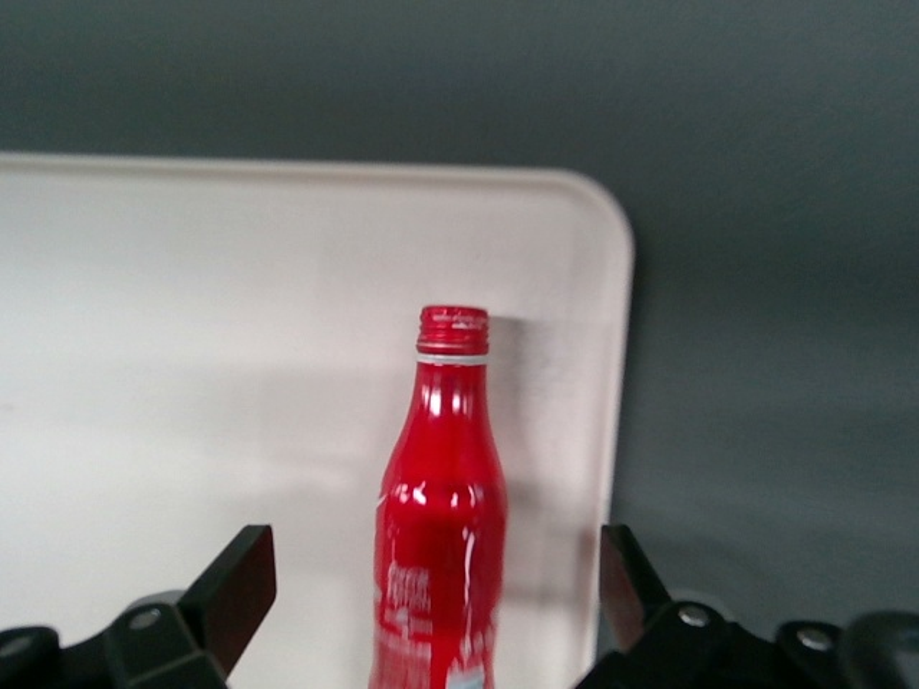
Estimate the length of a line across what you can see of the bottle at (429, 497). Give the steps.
Physical span ~ 5.1 cm
Edges: (380, 495), (506, 502)
Apparent span = sqrt((506 - 380)**2 + (502 - 495)**2) = 126 px
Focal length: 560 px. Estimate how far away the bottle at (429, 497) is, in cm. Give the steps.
Depth = focal length * physical span / apparent span = 560 * 5.1 / 126 = 22.7 cm
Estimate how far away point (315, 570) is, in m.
0.262
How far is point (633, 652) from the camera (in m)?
0.081
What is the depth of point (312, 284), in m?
0.267
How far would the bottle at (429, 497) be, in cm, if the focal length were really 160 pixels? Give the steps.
Depth = focal length * physical span / apparent span = 160 * 5.1 / 126 = 6.5 cm
